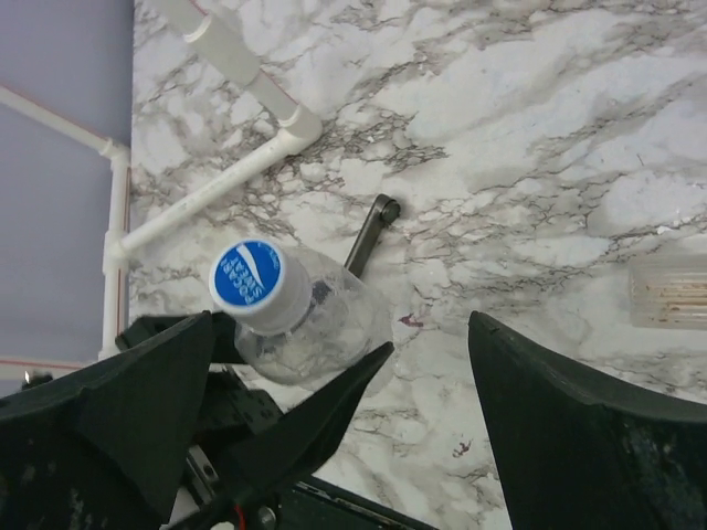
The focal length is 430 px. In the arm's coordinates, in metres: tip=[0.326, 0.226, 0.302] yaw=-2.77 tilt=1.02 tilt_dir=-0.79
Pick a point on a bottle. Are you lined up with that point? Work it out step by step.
Bottle: pixel (307, 317)
Where the gripper would land, going straight down: (525, 295)
Offset right in the image: about -0.024 m
Offset up in the image: about 0.001 m
Image right, in the arm's axes = (cos(yaw), sin(yaw)) = (cos(-2.77), sin(-2.77)) = (-0.932, -0.363)
Image up, in the arm's axes = (-sin(yaw), cos(yaw)) = (0.363, -0.932)
Move = offset right * image right + offset up * image up = -0.024 * (-0.932, -0.363) + 0.001 * (0.363, -0.932) = (0.023, 0.008) m
Goal = tip + move = (0.326, 0.226) + (0.023, 0.008) = (0.349, 0.234) m
Length of the move = sqrt(0.023^2 + 0.008^2) = 0.024 m
Lined up (within 0.02 m)? 0.024 >= 0.02, so no
